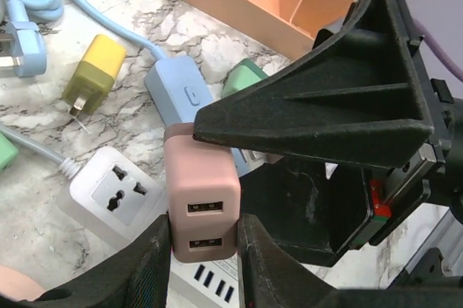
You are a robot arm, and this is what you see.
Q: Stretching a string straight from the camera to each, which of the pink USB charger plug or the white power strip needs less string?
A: The pink USB charger plug
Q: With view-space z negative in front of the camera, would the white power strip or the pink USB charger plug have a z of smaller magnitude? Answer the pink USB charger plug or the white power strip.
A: The pink USB charger plug
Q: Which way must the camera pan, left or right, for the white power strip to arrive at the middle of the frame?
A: Left
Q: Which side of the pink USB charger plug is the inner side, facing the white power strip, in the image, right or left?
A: Left
